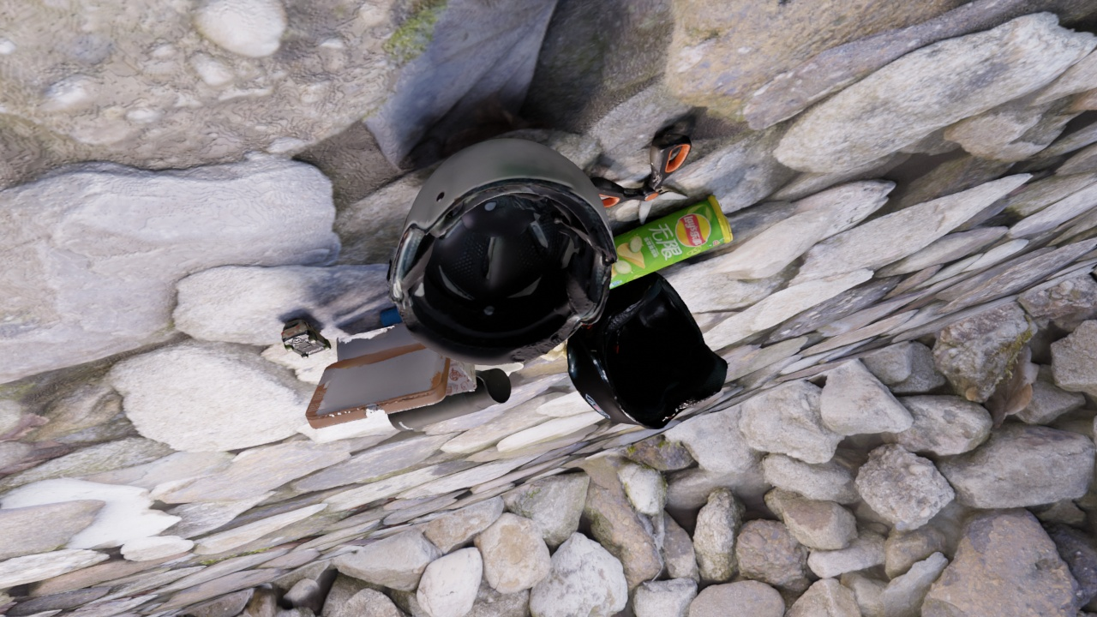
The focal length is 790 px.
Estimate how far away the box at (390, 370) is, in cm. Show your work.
Edge pixels: (306, 411), (475, 372)
True span parallel to the image plane ≈ 23.7 cm
Span in pixels = √((475 − 306)² + (411 − 372)²) = 173 px
Depth = focal length × true span ÷ span in pixels = 790 × 23.7 ÷ 173 = 108.2 cm
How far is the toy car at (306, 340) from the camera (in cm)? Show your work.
Edge pixels: (282, 340), (328, 340)
True span parallel to the image plane ≈ 6.3 cm
Span in pixels = 328 − 282 = 46 px
Depth = focal length × true span ÷ span in pixels = 790 × 6.3 ÷ 46 = 108.2 cm
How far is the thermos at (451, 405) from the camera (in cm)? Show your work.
Edge pixels: (389, 420), (510, 380)
True span parallel to the image plane ≈ 21.5 cm
Span in pixels = √((510 − 389)² + (420 − 380)²) = 127 px
Depth = focal length × true span ÷ span in pixels = 790 × 21.5 ÷ 127 = 133.7 cm
